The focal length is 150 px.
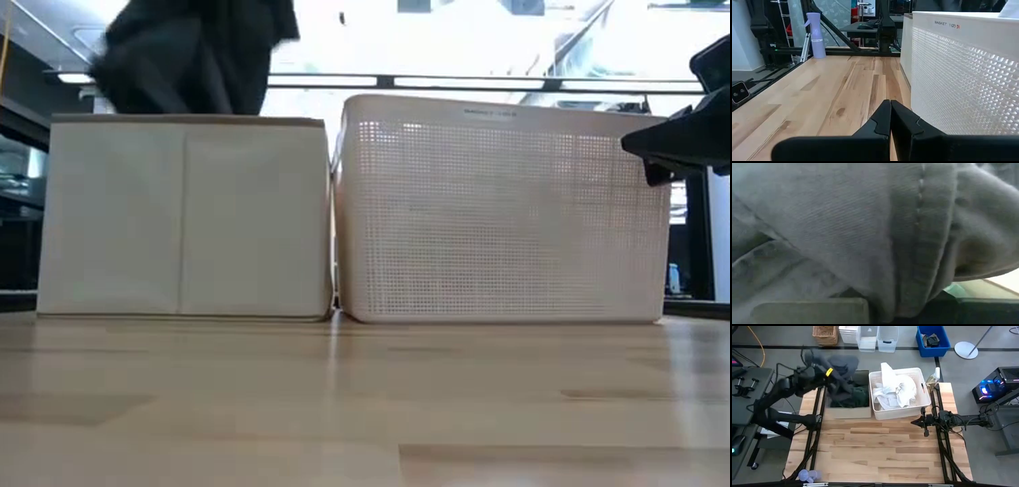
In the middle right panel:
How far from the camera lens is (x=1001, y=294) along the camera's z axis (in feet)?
0.948

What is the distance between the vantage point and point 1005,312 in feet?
0.116

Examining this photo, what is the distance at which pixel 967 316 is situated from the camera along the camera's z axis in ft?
0.118

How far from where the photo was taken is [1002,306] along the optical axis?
3.5cm

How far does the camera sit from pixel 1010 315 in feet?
0.117
